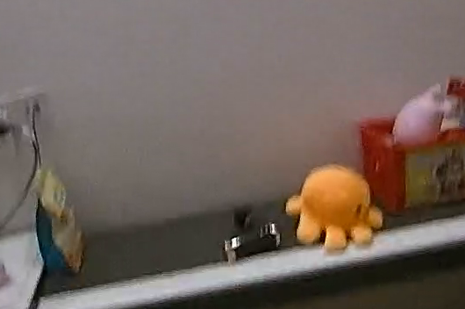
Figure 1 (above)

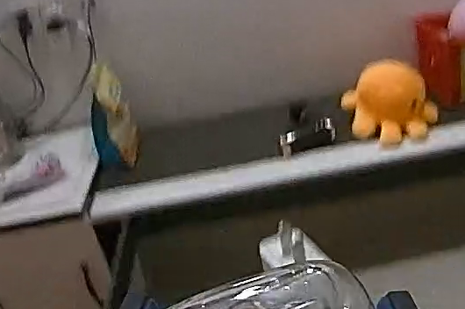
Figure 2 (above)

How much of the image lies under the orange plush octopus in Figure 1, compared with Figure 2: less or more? Less.
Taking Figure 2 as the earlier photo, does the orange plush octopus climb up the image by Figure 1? No.
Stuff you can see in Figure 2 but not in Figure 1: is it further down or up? Down.
